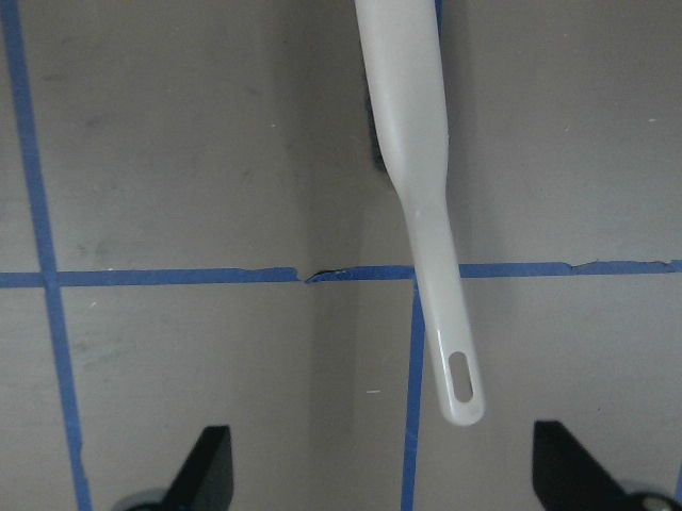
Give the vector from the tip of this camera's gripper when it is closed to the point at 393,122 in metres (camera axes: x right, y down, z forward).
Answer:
(0.013, -0.127, 0.097)

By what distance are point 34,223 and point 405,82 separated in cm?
23.5

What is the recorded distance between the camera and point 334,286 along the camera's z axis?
0.332m

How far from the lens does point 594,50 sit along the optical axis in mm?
310

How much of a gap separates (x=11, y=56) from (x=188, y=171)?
112 millimetres

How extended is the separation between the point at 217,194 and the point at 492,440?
0.274 meters

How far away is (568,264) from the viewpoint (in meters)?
0.347

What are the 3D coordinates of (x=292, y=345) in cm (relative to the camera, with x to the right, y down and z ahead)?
(-3.8, 6.4, 33.9)

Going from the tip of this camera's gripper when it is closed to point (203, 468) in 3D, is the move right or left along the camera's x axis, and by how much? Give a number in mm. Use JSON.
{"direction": "left", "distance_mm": 46}

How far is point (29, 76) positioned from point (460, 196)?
10.50 inches

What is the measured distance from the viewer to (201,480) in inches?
4.55

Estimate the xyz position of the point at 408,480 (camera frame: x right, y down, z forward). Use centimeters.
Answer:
(4.7, 17.7, 38.0)

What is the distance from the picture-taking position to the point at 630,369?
0.377m

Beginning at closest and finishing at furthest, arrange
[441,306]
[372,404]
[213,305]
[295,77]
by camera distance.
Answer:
[441,306] → [295,77] → [213,305] → [372,404]

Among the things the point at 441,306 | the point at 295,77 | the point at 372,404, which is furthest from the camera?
the point at 372,404

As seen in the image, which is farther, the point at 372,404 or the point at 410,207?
the point at 372,404

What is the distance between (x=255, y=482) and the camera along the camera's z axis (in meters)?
0.365

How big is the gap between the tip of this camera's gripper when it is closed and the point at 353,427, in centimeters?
21.4

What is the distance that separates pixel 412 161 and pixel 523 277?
0.460 feet

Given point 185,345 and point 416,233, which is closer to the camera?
point 416,233

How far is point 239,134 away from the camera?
0.299m

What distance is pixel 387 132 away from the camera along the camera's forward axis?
259 mm

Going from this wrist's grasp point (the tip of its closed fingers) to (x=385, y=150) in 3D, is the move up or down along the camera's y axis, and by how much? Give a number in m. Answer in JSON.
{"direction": "up", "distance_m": 0.114}

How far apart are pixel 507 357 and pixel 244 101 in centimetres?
25.4

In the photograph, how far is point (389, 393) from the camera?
14.10 inches

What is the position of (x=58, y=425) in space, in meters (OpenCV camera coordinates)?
(-0.197, 0.118, 0.334)

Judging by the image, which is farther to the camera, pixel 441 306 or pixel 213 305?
pixel 213 305
